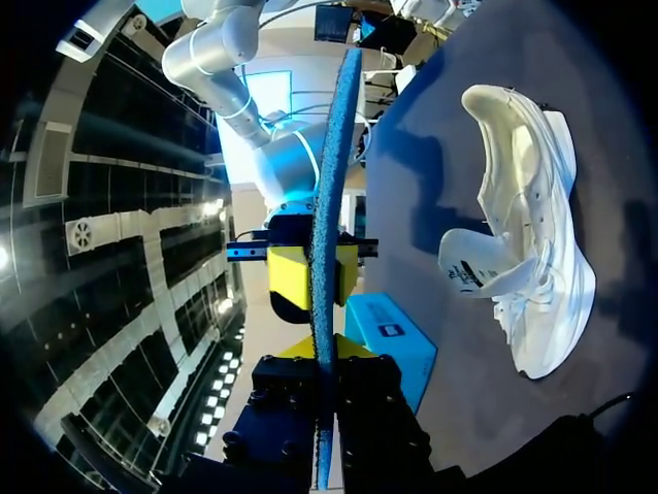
estimated 3D distance, point column 172, row 381 to point column 449, row 326 (inches): 234.0
estimated 3D distance, point column 457, row 383 to point column 207, row 383 (inches): 255.6
estimated 3D distance, point column 459, row 275 to point column 254, row 79 (inches): 72.9
depth of point column 207, row 383 (inches): 175.1
